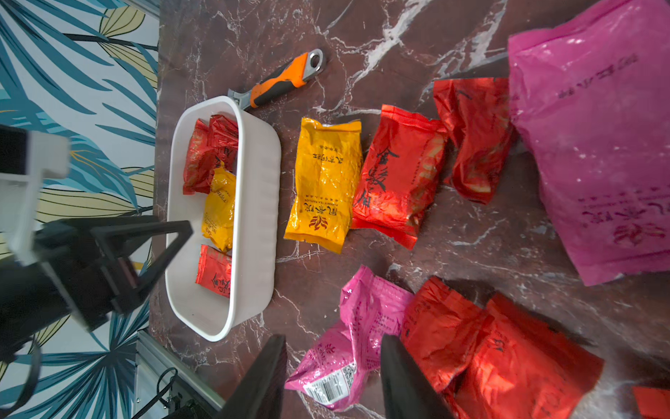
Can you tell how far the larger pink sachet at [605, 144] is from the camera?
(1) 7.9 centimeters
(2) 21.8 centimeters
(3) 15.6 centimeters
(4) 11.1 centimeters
4
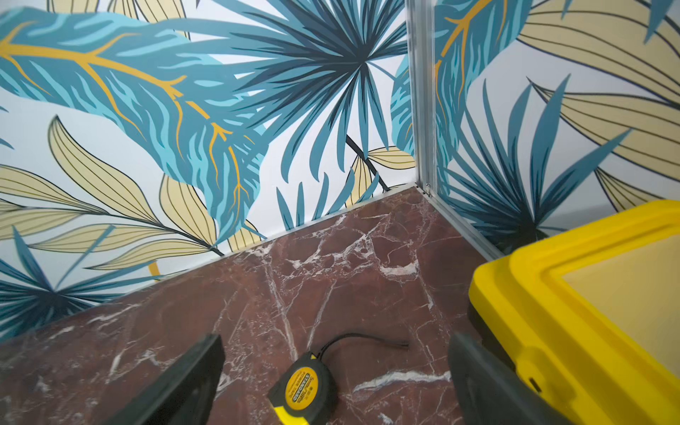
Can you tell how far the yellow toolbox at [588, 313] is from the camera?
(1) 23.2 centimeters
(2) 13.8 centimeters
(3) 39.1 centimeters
2
